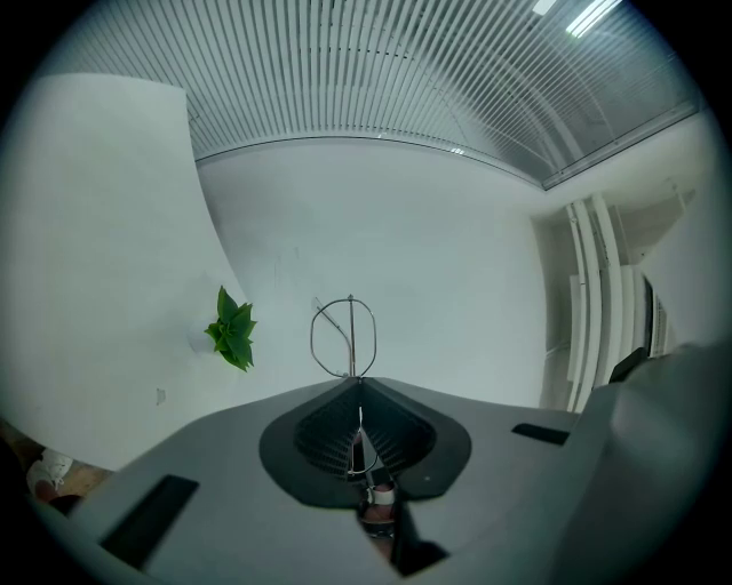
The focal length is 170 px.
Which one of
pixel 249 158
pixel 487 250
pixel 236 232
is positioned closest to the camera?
pixel 249 158

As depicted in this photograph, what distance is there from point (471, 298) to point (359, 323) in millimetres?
471

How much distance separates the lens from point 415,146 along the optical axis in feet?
1.50

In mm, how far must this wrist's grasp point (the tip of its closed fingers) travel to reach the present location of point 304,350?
513

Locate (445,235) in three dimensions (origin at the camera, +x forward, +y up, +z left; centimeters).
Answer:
(65.1, 22.5, -32.1)

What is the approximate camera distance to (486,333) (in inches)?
25.31

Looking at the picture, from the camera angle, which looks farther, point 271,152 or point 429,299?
point 429,299

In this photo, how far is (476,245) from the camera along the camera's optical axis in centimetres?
67.0

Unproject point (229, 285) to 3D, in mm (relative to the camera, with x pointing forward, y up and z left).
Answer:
(437, 18, 410)

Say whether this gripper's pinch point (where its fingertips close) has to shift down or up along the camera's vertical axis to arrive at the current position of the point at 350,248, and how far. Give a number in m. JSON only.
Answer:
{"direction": "up", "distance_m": 0.209}

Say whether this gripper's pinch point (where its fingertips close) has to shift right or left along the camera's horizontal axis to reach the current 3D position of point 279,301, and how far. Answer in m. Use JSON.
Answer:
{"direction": "left", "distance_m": 0.310}

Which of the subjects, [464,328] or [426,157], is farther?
[464,328]

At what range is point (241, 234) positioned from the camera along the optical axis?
533mm

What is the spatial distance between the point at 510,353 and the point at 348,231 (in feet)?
2.99

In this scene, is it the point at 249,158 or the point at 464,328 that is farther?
the point at 464,328

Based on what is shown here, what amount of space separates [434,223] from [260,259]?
68.1 cm

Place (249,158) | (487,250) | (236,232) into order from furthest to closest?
(487,250), (236,232), (249,158)

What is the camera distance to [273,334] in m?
0.54

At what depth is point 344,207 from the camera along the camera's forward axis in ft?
1.91

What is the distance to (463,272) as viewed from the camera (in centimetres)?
65.6

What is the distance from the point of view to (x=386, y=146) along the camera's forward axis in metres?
0.45

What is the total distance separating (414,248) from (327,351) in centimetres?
49.2

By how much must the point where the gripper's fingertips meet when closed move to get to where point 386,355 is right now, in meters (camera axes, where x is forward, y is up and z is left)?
(0.472, -0.175, -0.060)

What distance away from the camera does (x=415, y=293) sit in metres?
0.62

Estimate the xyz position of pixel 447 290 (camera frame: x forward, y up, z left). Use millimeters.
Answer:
(641, 1, -318)

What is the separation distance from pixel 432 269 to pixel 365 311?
0.31 metres

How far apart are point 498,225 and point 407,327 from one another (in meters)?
0.66
